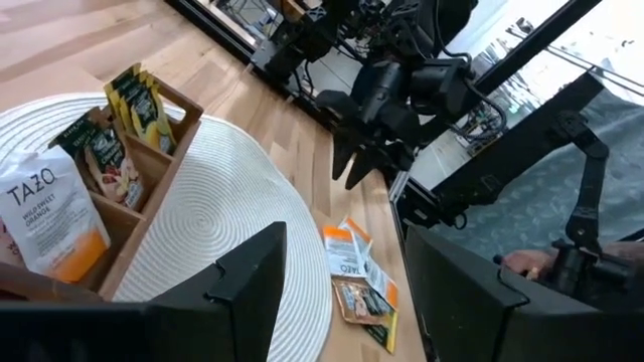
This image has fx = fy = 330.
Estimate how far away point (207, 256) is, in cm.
32.4
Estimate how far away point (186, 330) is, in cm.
4.0
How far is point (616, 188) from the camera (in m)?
1.849
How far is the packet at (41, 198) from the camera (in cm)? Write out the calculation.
True size ≈ 8.2 cm
Edge pixels: (20, 154), (79, 279)
Size in the image = √((79 - 20)² + (279 - 154)²) = 138 px
Distance from the camera = focal length · true size / size in the image = 330 · 8.2 / 138 = 19.6 cm
